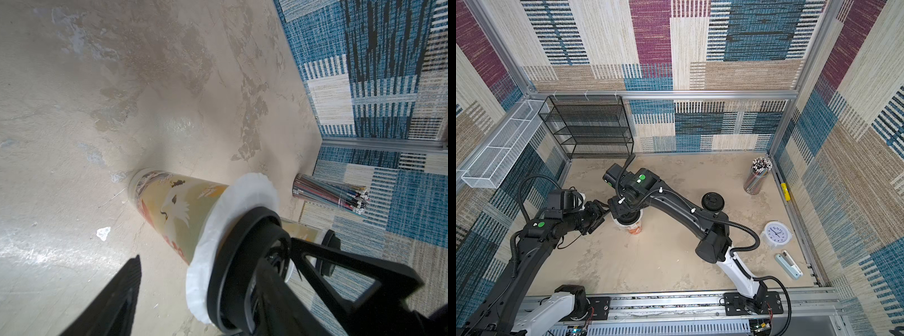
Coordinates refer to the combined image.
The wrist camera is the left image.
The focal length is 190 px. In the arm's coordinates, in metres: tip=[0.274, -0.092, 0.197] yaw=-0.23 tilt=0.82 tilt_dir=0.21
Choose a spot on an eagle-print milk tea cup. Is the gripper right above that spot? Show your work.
Eagle-print milk tea cup: pixel (177, 210)
Where the gripper would land: (93, 191)
Gap right in the image ≈ 0.031 m
Gap up in the image ≈ 0.004 m
Image right, in the arm's axes = (cos(yaw), sin(yaw)) = (cos(-0.23), sin(-0.23)) = (0.974, -0.228)
Image up, in the arm's axes = (-sin(yaw), cos(yaw)) = (0.228, 0.974)
Move = gap right × image right + gap up × image up = 0.031 × (0.974, -0.228) + 0.004 × (0.228, 0.974) = (0.031, -0.003) m
Goal = tip + move = (0.274, -0.092) + (0.031, -0.003) = (0.305, -0.095) m
Length of the move = √(0.031² + (-0.003)²) = 0.031 m
Lined up (within 0.02 m)? 0.031 ≥ 0.02, so no
